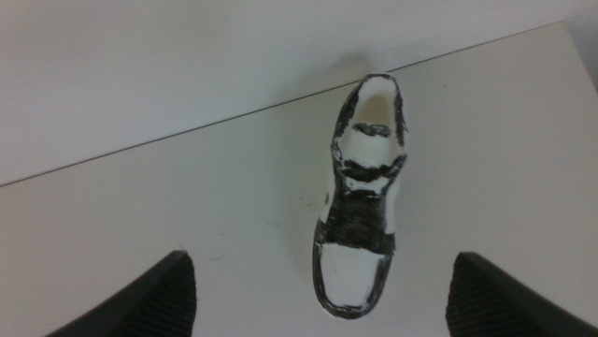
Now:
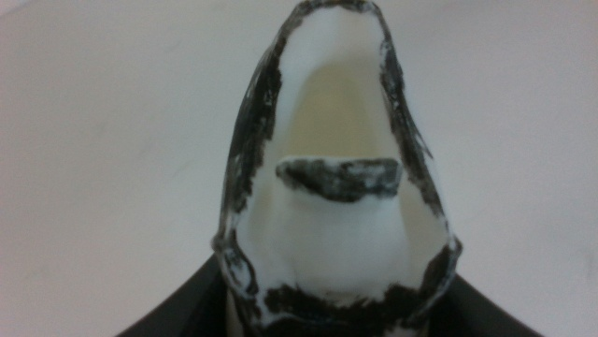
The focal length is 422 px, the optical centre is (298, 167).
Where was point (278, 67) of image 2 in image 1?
moved
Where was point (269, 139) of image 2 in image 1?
moved
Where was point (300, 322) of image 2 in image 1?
moved
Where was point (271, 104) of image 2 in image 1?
moved
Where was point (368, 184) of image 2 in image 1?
moved
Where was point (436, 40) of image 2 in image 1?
out of view
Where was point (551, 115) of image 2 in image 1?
out of view
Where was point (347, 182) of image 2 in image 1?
moved
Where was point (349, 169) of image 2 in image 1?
moved
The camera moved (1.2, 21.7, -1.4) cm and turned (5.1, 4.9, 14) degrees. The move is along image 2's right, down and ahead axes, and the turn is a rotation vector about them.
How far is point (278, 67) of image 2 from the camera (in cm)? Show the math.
In image 1: it moved, so can't triangulate
Depth by eye ≈ 12.1 cm
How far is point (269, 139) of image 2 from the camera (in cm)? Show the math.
In image 1: it moved, so can't triangulate
Depth by eye ≈ 11.1 cm
